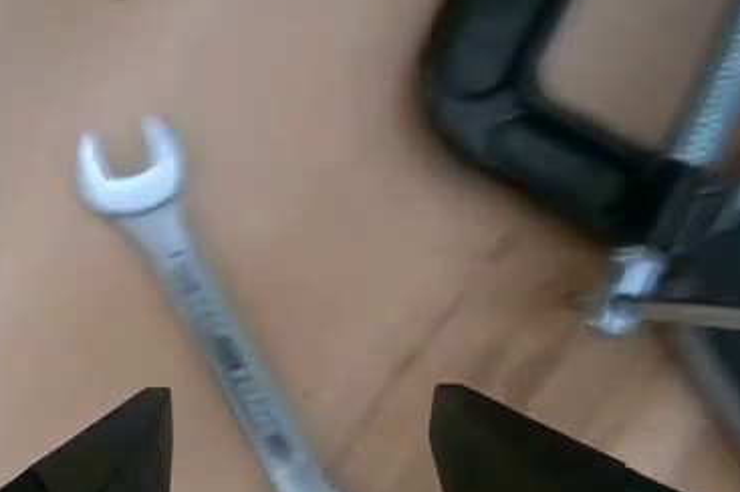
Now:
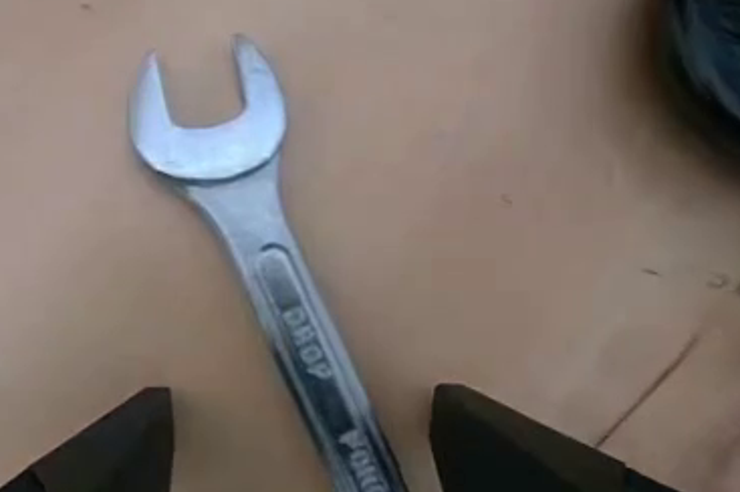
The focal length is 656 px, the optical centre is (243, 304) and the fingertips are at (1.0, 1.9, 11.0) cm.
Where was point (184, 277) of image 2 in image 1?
[120, 279]
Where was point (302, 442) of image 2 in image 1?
[206, 380]
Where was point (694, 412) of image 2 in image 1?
[466, 339]
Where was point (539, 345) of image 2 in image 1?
[362, 302]
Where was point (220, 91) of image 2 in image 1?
[136, 152]
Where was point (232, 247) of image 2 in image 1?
[150, 257]
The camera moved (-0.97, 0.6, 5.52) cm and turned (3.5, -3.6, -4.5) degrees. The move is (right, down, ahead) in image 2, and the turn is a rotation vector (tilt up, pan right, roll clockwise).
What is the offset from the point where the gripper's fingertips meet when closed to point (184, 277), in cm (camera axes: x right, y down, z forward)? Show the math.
In image 1: (120, 279)
Lens distortion: small
With the camera's turn undone = (120, 279) rotated by (-3.5, 3.6, 4.5) degrees = (163, 311)
Shift in y = 311 − 277 = 34 px
Pixels from centre = 311 − 304 = 7 px
Depth = (focal length × move down − pixels from centre × move ahead) / shift = (656 × 0.6 − 7 × 5.52) / 34 = (393.6 − 38.64) / 34 = 354.96 / 34 = 10.4 cm
Right of the camera = (x − centre x) × depth / focal length = (184 − 243) × 10.4 / 656 = -0.9 cm
Down from the camera = (y − centre y) × depth / focal length = (277 − 304) × 10.4 / 656 = -0.4 cm
Offset = (right, down, depth) − fingertips = (-0.9, -0.4, 10.4) − (1.0, 1.9, 11.0) = (-1.9, -2.3, -0.6) cm
Would closing now pinch that exact spot? no
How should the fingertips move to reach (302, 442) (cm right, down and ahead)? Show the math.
In image 1: (206, 380)
Lens distortion: small
With the camera's turn undone = (206, 380) rotated by (-3.5, 3.6, 4.5) degrees = (240, 419)
Shift in x = 240 − 302 = -62 px
Pixels from centre = 240 − 243 = -3 px
Depth = (focal length × move right − pixels from centre × move ahead) / shift = (656 × (-0.97) − (-3) × 5.52) / (-62) = (-636.32 − (-16.56)) / (-62) = -619.76 / (-62) = 10.0 cm
Right of the camera = (x − centre x) × depth / focal length = (302 − 243) × 10.0 / 656 = 0.9 cm
Down from the camera = (y − centre y) × depth / focal length = (442 − 304) × 10.0 / 656 = 2.1 cm
Offset = (right, down, depth) − fingertips = (0.9, 2.1, 10.0) − (1.0, 1.9, 11.0) = (-0.1, 0.2, -1.0) cm
Would closing now pinch that exact spot? yes
